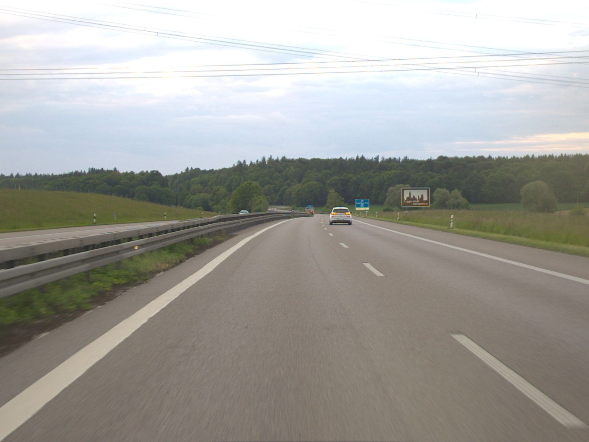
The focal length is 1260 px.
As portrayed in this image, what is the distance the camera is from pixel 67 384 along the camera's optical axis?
410 inches

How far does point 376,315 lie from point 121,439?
916 cm

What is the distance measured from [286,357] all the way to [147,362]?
4.59 feet

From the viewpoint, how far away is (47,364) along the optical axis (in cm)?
1162

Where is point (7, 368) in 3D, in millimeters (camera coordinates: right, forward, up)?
(-2579, 11344, -1317)

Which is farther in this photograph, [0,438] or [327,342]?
[327,342]

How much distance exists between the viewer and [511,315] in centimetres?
1706

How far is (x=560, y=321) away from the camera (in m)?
16.3

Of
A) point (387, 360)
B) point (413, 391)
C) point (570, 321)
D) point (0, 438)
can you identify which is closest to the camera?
point (0, 438)

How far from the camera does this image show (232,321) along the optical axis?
16.0 meters

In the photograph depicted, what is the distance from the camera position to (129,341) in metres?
13.5

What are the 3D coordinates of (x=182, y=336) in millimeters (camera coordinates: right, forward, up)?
(-1262, 14164, -1286)

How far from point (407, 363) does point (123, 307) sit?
696cm

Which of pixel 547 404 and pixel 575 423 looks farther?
pixel 547 404

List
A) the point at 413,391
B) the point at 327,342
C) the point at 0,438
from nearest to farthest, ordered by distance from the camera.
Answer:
the point at 0,438
the point at 413,391
the point at 327,342

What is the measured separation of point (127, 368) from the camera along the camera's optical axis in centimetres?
1138

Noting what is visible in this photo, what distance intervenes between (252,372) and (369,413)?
2288 millimetres

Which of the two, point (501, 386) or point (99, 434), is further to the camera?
point (501, 386)

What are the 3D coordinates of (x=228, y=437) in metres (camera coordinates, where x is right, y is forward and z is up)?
(-0.42, 8.14, -1.38)

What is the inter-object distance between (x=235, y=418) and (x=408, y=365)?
3.26 metres

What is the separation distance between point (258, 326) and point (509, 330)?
3.02 meters

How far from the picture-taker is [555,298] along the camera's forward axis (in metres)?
20.3

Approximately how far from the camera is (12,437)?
810cm
